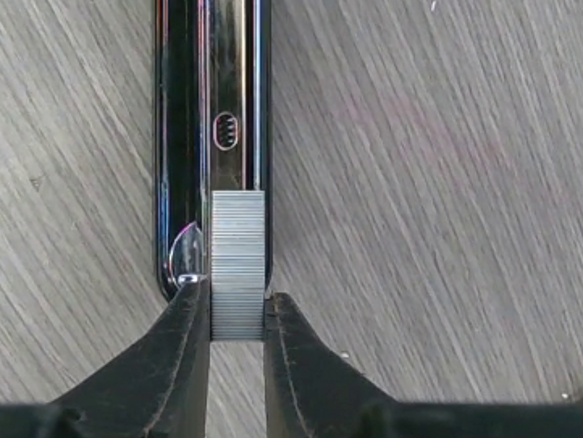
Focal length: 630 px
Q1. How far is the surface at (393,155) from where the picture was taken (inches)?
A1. 8.2 in

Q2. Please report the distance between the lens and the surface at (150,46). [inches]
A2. 7.2 in

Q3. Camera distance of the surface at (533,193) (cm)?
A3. 22.5 cm

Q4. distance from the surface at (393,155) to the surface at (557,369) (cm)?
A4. 10.8 cm

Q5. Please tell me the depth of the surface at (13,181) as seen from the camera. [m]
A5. 0.179 m

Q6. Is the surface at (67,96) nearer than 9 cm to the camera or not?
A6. No

